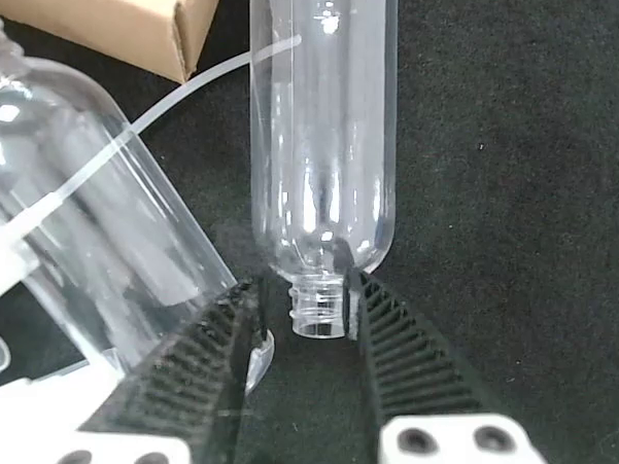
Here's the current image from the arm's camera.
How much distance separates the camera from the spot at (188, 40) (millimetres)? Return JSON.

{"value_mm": 133}

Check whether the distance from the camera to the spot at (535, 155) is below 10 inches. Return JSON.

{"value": true}

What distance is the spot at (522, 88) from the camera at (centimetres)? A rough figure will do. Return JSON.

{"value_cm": 17}

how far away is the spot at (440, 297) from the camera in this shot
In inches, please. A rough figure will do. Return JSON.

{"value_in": 7}

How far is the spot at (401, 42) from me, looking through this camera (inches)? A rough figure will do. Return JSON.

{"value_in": 6}

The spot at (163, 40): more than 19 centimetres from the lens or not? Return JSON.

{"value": false}

